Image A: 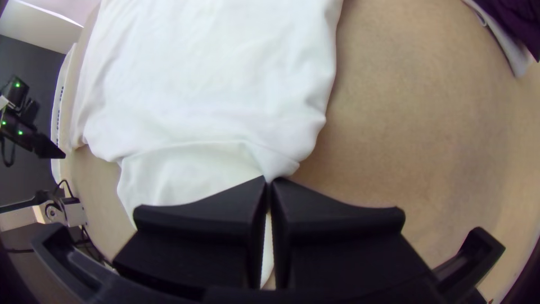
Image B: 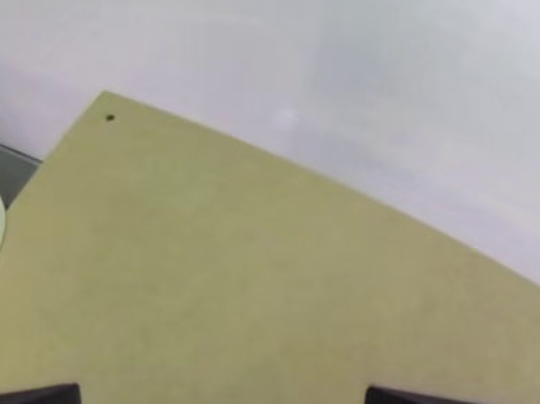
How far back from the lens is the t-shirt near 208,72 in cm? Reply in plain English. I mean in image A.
Somewhere near 15.6 centimetres.
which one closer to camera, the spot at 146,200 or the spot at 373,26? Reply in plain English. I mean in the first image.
Should be the spot at 373,26.
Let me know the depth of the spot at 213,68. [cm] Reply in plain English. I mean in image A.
Roughly 15.5 centimetres from the viewpoint.
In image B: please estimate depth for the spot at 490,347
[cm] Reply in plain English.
Somewhere near 32.0 centimetres.
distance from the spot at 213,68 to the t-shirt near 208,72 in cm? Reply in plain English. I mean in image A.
The distance is about 0.6 centimetres.
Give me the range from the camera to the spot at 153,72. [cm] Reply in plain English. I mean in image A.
Depth: 18.2 centimetres.
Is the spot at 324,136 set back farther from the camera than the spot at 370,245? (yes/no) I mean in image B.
Yes.
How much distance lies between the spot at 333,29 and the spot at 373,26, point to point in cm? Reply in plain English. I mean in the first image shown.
It's about 3.5 centimetres.
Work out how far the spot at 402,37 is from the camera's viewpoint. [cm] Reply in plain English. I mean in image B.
39.3 centimetres from the camera.
